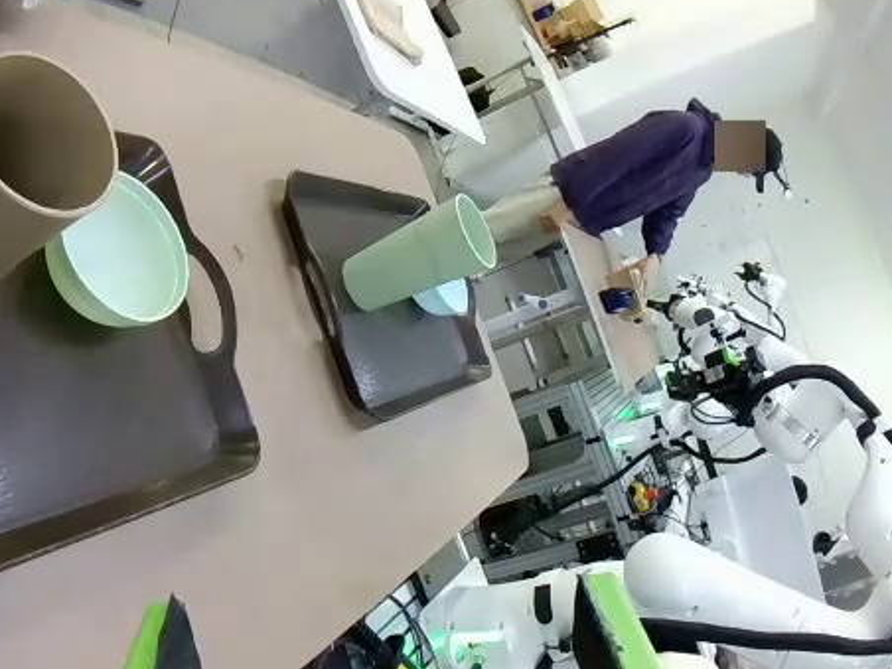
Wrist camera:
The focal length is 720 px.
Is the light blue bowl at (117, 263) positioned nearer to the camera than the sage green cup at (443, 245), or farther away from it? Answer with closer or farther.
Closer.
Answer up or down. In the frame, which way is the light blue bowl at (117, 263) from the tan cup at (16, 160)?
Down.
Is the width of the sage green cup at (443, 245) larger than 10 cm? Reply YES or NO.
NO.
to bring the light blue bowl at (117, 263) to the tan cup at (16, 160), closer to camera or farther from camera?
Closer.
